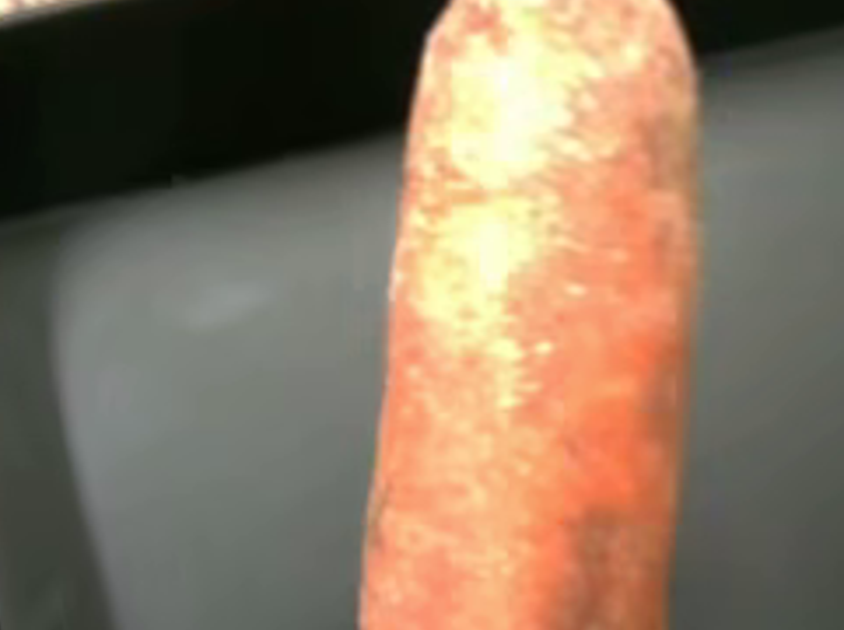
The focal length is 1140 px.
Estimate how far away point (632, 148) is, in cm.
7.6
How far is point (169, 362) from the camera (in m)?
0.163
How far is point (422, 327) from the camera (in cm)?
7.7
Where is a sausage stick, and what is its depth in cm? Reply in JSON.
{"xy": [544, 267], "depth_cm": 7.4}
